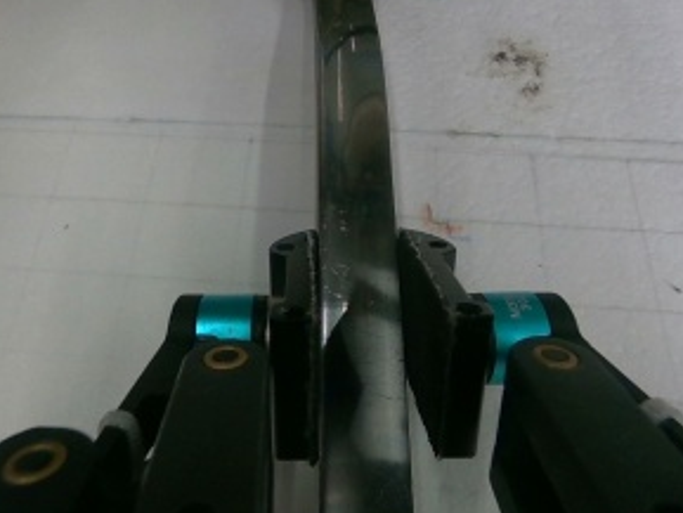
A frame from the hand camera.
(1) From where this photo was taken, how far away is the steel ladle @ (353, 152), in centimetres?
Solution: Roughly 11.2 cm.
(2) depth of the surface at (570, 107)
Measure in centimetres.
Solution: Estimated at 13.9 cm.
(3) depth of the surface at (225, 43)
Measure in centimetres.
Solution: Depth: 14.5 cm.
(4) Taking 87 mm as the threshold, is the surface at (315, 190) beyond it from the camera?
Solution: yes
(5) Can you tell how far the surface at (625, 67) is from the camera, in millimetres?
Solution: Depth: 145 mm.
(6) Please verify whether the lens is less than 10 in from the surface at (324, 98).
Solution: yes
